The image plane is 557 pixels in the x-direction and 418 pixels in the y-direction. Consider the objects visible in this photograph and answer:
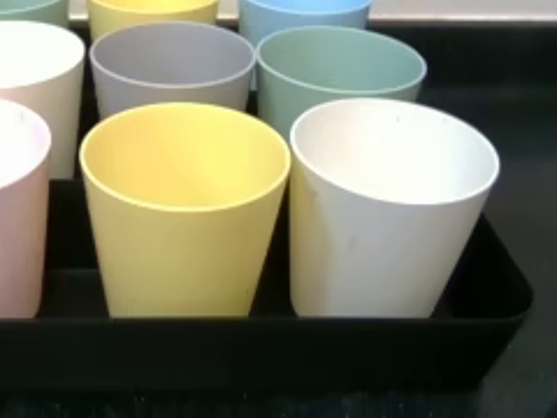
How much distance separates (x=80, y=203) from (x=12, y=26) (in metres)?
0.098

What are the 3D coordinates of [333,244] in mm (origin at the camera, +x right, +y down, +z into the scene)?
(18, 12, 274)

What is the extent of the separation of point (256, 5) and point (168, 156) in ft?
0.490

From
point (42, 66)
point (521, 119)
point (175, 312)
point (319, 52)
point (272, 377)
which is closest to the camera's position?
point (175, 312)

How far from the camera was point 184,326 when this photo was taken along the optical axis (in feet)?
0.865

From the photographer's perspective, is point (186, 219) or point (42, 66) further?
point (42, 66)

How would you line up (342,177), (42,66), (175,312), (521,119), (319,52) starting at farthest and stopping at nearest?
(521,119)
(319,52)
(42,66)
(342,177)
(175,312)

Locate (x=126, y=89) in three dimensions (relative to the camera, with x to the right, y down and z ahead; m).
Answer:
(-0.065, -0.051, 0.316)

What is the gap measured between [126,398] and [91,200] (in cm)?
8.2

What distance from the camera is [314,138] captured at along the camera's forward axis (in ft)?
0.979

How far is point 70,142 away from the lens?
1.147 ft

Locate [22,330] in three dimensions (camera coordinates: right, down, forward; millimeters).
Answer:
(-89, 43, 252)

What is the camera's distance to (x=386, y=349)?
0.287 metres

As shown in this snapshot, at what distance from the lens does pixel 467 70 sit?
525 mm

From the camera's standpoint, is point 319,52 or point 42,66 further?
point 319,52

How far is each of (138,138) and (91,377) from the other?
92 millimetres

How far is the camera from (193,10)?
404 millimetres

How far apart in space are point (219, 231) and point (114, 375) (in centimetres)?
7.4

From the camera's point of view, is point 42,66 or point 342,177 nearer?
point 342,177

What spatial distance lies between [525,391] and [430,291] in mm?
64

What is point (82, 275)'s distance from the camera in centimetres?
33.8

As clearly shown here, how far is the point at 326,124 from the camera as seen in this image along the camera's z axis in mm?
301

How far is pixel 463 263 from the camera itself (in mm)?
340
